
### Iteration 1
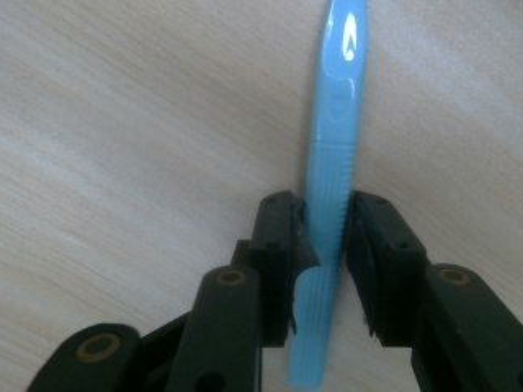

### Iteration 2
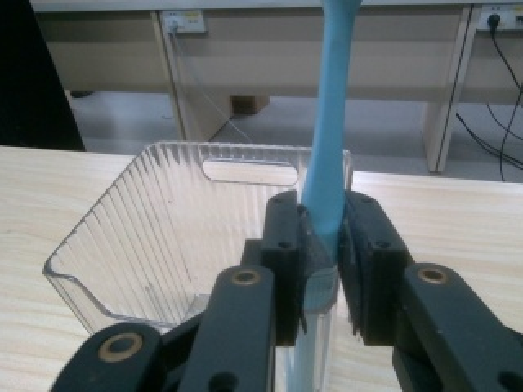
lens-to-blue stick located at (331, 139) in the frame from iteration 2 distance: 90mm.
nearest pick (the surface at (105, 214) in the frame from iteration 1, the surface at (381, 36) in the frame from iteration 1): The surface at (381, 36) in the frame from iteration 1.
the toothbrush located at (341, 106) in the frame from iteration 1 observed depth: 102mm.
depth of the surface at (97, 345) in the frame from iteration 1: 58mm.
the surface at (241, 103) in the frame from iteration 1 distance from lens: 109mm.
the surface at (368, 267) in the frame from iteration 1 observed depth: 79mm.
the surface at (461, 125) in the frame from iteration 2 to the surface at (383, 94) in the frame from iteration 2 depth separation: 455mm.
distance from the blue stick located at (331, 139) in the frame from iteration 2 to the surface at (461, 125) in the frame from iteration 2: 2106mm.
